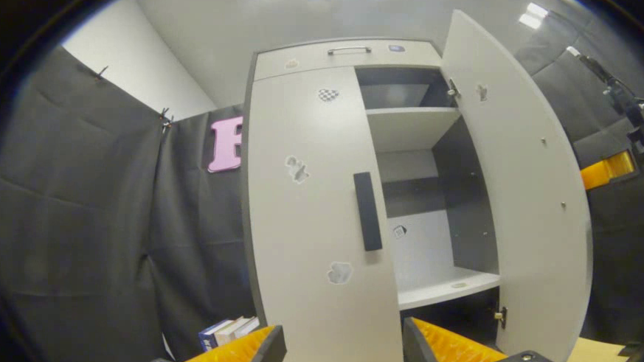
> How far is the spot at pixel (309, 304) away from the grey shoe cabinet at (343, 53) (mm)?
699 millimetres
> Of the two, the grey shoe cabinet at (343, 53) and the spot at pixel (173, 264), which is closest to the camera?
The grey shoe cabinet at (343, 53)
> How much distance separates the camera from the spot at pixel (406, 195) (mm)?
733 millimetres
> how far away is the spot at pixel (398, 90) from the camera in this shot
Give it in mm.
666 millimetres
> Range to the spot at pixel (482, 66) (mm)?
348 millimetres
